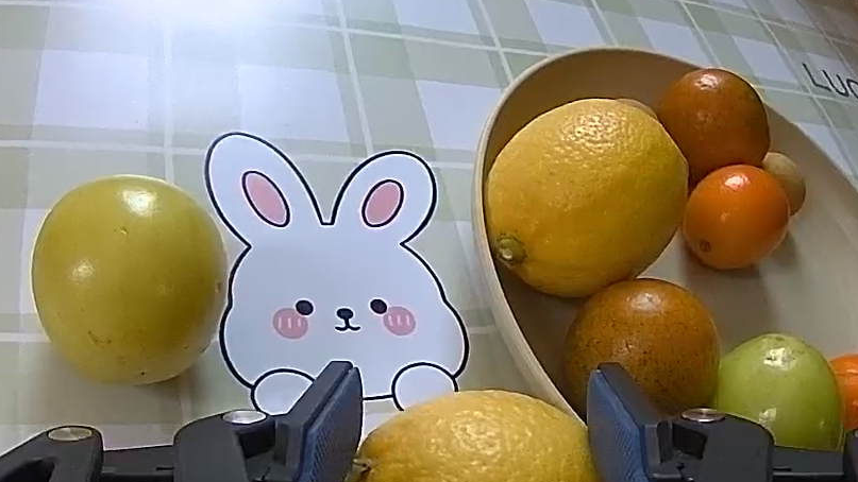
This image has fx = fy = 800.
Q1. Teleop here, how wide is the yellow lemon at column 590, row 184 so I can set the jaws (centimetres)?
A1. 6.0

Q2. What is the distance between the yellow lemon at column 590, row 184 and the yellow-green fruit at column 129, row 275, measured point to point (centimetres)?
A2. 11.6

